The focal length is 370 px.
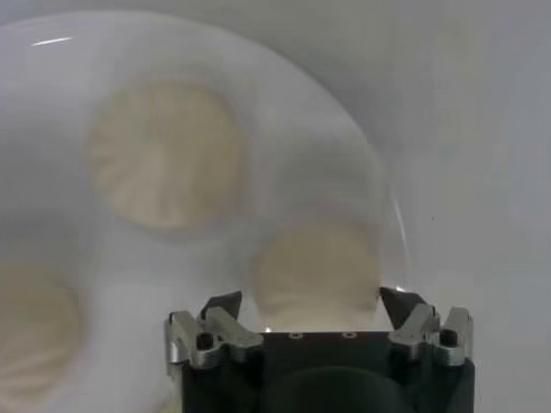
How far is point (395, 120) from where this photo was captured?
26.7 centimetres

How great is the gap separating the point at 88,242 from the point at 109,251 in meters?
0.012

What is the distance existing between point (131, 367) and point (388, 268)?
174mm

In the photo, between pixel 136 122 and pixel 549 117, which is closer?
pixel 136 122

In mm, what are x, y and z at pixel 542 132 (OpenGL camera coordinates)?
(232, 64, -307)

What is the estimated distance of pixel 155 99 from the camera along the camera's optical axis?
0.213m

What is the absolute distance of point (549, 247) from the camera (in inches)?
12.13

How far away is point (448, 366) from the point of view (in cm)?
13.8

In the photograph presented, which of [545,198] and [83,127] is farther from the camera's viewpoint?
[545,198]

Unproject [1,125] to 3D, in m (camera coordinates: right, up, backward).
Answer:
(-0.136, 0.040, -0.192)

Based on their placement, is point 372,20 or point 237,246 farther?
point 372,20

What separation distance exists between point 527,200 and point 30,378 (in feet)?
1.208

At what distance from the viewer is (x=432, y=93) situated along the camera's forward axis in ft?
0.905

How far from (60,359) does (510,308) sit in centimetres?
32.5

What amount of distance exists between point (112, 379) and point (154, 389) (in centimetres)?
2.4

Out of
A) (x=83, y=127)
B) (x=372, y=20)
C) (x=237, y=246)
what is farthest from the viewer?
(x=372, y=20)

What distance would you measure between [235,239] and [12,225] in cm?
11.7

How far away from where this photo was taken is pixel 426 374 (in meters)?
0.135

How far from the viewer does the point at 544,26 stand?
30.8 cm

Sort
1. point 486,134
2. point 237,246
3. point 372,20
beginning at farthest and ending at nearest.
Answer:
point 486,134 > point 372,20 > point 237,246

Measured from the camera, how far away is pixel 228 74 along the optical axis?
0.724ft

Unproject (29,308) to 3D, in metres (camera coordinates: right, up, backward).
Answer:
(-0.126, -0.052, -0.195)

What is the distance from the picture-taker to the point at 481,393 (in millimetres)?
288
